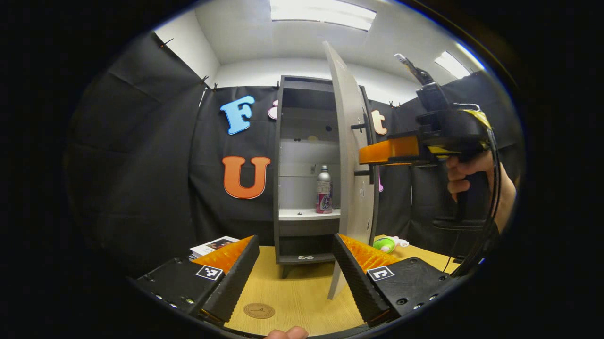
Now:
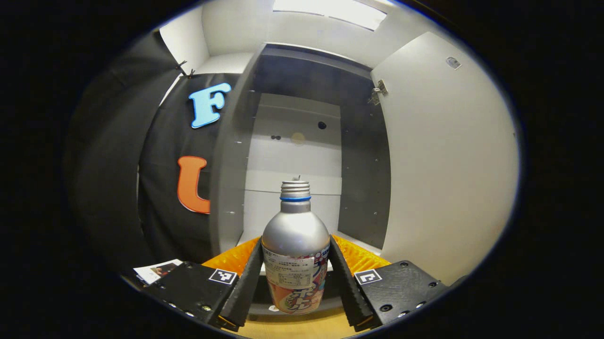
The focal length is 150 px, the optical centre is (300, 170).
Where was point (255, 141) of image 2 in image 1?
[283, 143]
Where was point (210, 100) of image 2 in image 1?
[239, 111]
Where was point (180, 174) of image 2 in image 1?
[225, 171]
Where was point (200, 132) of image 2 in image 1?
[237, 137]
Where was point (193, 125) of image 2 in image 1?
[230, 132]
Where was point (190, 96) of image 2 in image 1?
[221, 108]
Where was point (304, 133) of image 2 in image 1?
[316, 135]
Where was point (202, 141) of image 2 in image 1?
[240, 144]
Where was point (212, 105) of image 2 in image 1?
[242, 115]
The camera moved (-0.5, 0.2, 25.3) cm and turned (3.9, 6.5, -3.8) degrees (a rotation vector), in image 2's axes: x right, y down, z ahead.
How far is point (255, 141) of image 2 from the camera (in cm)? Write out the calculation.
Match in image 1: (283, 143)
Lens distortion: too large to triangulate
Depth by eye ≈ 48.1 cm
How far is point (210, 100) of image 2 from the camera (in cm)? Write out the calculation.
Match in image 1: (239, 111)
Lens distortion: too large to triangulate
Depth by eye ≈ 65.3 cm
